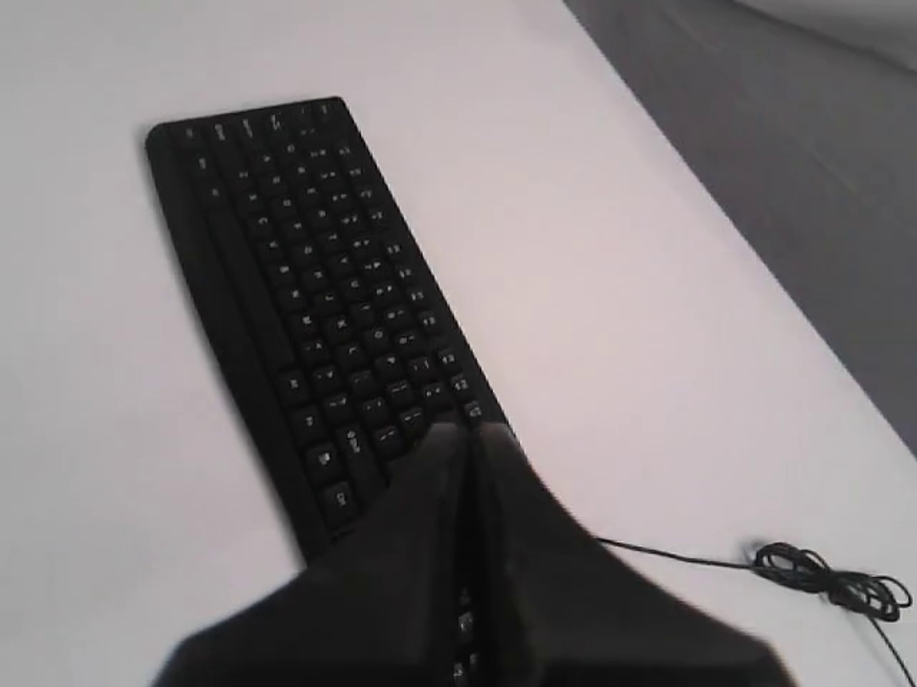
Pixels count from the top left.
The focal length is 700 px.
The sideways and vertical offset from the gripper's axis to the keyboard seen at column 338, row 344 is 71 millimetres to the left and 94 millimetres down.
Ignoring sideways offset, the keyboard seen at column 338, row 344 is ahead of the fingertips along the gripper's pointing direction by 299 millimetres.
